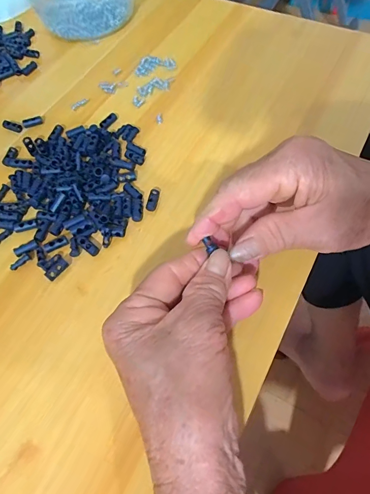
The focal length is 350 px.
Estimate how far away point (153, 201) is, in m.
0.292
